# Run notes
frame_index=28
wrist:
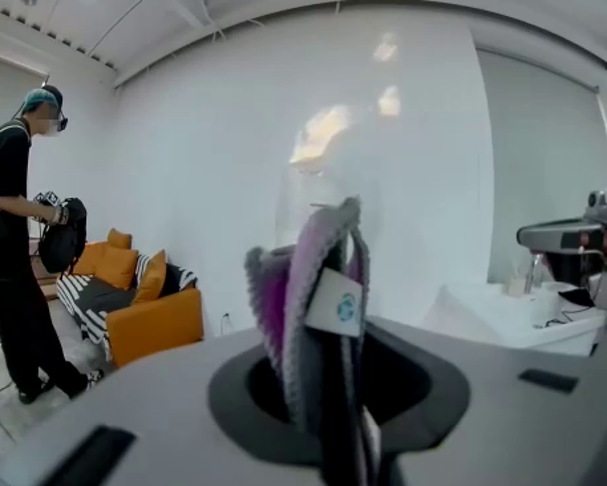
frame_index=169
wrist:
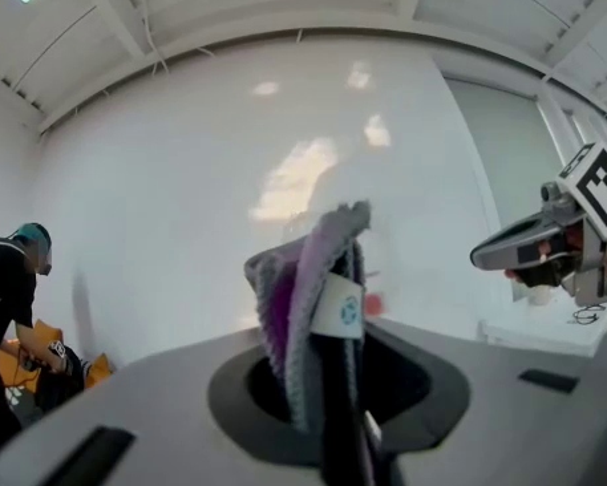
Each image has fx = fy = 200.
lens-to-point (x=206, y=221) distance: 35 inches.
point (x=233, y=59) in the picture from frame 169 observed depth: 40 inches.
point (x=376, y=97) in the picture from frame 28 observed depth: 36 inches.
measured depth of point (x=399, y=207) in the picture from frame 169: 32 inches.
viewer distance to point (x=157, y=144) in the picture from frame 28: 61 inches.
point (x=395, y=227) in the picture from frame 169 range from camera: 31 inches.
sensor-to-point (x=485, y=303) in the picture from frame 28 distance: 27 inches.
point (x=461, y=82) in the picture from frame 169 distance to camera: 40 inches.
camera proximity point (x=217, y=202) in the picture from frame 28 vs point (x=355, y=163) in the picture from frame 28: Point (x=355, y=163) in the picture from frame 28.
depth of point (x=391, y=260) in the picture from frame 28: 39 inches.
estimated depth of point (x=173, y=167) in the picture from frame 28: 58 inches.
